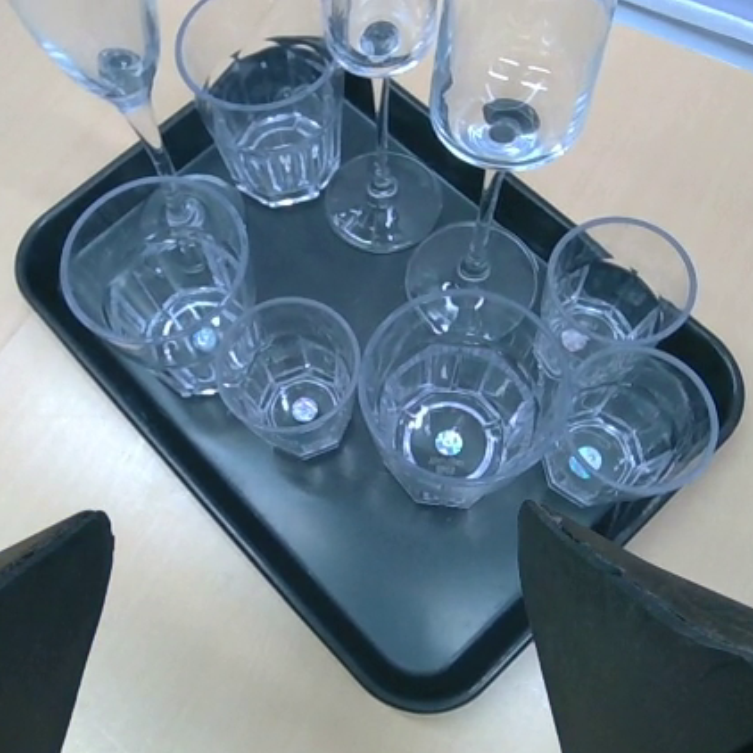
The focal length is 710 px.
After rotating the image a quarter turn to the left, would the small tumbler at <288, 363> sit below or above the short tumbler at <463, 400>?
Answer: Below.
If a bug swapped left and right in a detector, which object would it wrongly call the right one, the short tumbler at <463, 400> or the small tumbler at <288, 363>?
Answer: The small tumbler.
